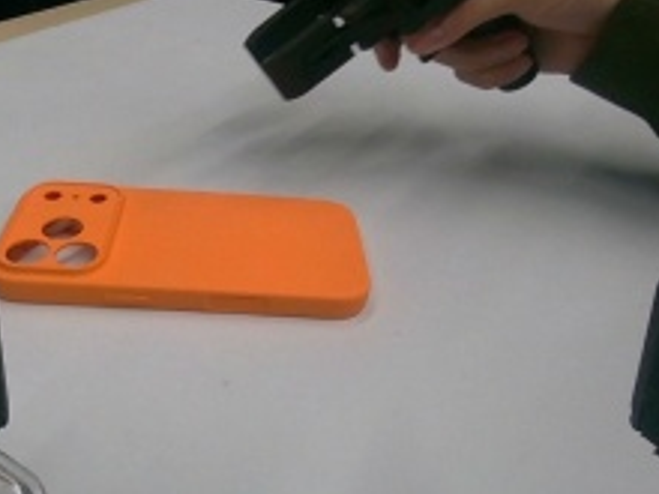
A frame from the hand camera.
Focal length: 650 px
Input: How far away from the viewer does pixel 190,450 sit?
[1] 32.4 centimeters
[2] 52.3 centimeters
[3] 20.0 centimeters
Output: [3]
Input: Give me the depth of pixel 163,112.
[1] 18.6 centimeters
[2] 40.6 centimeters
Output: [2]
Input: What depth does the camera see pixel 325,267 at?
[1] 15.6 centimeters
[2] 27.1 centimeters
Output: [2]
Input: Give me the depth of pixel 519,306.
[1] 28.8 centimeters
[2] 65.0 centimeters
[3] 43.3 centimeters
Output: [1]
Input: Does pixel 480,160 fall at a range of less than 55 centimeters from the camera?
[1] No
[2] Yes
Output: [2]
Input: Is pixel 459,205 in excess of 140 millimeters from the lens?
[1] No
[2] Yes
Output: [2]
